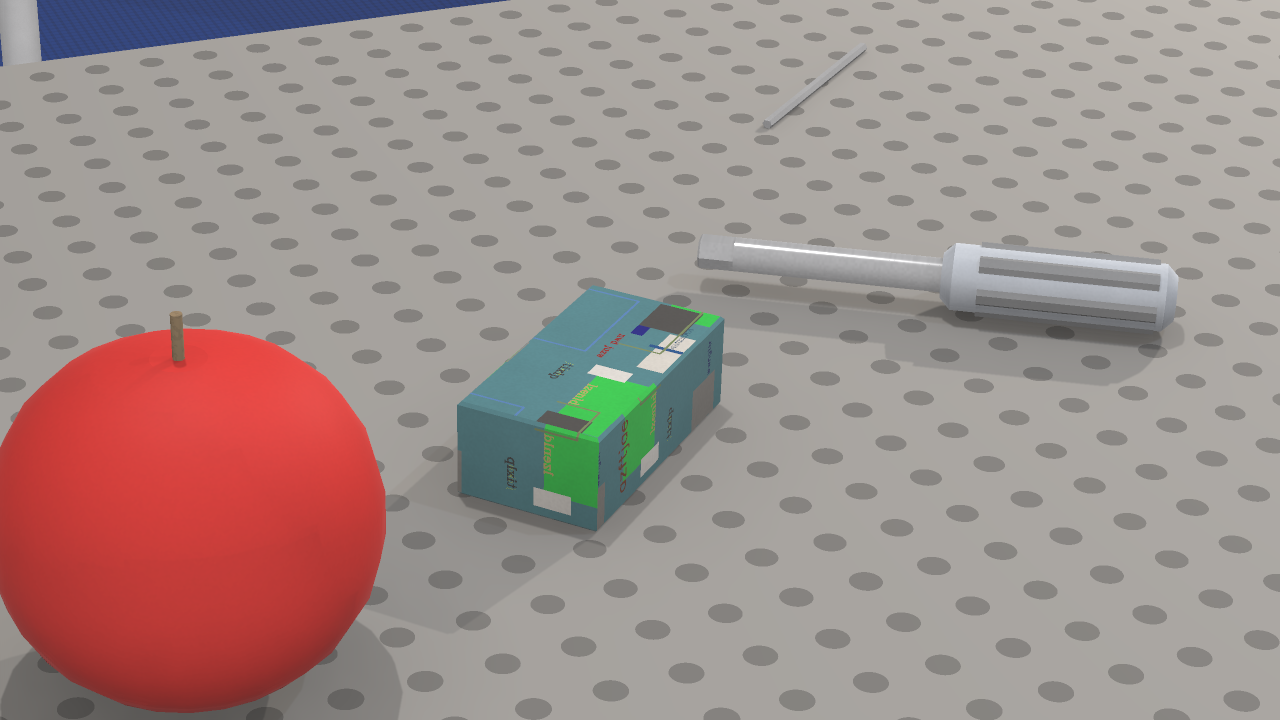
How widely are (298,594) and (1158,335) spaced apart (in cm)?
29.1

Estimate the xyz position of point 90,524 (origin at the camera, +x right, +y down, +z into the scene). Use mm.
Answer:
(-107, 32, 531)

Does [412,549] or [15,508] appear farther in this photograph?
[412,549]

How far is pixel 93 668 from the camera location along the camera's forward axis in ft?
1.785

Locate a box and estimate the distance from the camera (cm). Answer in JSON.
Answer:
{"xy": [589, 407], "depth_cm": 64.2}

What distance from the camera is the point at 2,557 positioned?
1.791ft

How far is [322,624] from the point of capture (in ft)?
1.808

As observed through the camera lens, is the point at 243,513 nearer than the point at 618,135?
Yes

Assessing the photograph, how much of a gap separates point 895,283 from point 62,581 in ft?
0.933

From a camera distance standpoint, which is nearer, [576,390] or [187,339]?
[187,339]

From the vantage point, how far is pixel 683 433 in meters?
0.678

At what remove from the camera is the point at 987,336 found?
2.409 feet

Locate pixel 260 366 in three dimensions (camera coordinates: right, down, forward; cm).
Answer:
(-7.7, 0.1, 55.4)

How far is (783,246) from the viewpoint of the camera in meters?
0.746

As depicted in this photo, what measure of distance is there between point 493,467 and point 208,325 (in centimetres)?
11.9

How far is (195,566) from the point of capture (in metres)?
0.530

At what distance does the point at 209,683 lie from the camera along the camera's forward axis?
1.789 ft

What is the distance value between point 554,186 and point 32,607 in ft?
0.990
